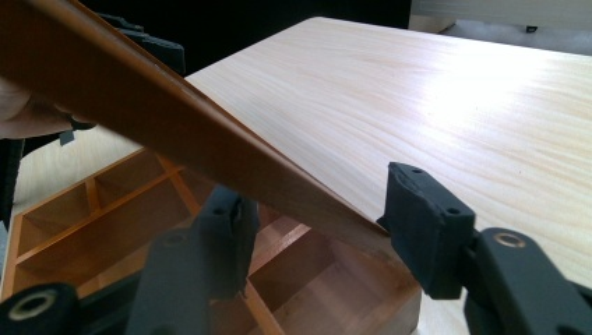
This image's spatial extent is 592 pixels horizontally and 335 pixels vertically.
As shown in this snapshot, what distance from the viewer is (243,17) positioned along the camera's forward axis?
3.160ft

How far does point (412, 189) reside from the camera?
86mm

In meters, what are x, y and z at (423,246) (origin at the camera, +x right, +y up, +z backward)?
(0.033, -0.021, -0.078)

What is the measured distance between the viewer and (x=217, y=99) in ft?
1.515

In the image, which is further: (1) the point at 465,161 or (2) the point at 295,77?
(2) the point at 295,77

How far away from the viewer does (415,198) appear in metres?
0.082

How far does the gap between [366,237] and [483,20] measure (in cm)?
258.2

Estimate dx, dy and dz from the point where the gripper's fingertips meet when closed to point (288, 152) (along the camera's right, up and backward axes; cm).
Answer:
(-1.6, 2.2, -21.1)

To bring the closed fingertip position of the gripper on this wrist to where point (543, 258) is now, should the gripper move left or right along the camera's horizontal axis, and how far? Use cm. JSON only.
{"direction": "right", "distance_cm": 4.0}

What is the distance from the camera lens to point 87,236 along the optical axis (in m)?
0.238

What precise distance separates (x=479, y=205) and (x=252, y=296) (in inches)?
6.97

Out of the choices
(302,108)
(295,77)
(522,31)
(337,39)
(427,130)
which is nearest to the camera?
(427,130)

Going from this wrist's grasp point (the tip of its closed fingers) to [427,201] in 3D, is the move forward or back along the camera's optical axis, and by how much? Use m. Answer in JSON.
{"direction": "back", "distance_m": 0.035}

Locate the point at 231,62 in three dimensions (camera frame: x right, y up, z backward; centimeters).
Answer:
(-12.1, 19.8, -57.1)

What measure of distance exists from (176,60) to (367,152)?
0.199m

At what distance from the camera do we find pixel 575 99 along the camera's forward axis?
11.19 inches

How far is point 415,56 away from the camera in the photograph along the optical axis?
421mm

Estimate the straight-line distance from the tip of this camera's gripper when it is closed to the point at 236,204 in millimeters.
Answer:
43

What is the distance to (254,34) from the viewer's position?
1.007 m

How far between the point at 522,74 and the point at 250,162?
1.289 feet

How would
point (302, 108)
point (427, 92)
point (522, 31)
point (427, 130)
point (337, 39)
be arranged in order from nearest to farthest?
point (427, 130) < point (427, 92) < point (302, 108) < point (337, 39) < point (522, 31)

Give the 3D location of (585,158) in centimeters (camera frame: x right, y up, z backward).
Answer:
(22.5, 0.7, -23.4)

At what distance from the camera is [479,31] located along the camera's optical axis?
2143mm

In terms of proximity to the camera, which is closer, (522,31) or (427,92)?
(427,92)

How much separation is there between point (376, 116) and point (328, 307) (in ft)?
0.704

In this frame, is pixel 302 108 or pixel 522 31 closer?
pixel 302 108

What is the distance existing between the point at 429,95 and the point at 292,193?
32.2 centimetres
